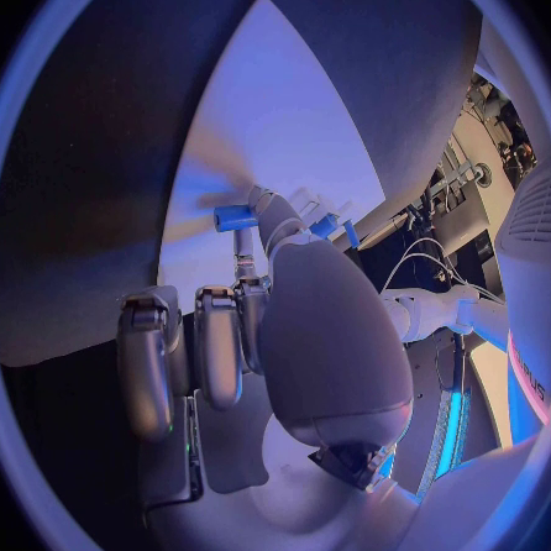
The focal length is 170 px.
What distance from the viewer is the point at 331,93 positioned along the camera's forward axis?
7.2 centimetres

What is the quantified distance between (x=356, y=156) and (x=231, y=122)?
0.127 metres

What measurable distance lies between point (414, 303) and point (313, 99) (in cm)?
43.8

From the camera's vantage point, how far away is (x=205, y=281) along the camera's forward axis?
218 mm

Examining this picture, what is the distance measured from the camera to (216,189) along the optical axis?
10.2cm

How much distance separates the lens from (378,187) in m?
0.233

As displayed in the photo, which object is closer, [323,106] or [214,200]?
[323,106]

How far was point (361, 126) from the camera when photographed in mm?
105

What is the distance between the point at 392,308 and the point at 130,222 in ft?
1.469

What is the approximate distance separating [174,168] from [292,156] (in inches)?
3.07

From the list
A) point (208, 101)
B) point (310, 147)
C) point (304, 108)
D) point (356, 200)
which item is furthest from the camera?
point (356, 200)

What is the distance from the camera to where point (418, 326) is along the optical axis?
32.1cm

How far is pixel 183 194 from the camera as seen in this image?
0.298 feet

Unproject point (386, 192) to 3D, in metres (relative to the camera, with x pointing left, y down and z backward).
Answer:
(-0.223, -0.134, -0.276)

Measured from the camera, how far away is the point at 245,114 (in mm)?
68

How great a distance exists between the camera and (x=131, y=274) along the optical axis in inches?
5.01

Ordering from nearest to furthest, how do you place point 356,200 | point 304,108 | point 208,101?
point 208,101 < point 304,108 < point 356,200

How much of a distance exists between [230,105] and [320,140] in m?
0.071

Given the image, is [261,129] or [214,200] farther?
[214,200]

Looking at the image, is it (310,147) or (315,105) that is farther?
(310,147)

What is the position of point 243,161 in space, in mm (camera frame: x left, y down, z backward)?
(20, -57, -94)

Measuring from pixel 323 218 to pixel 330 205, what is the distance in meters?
0.020

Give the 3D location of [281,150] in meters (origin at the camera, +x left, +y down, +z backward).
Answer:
(-0.003, -0.066, -0.099)
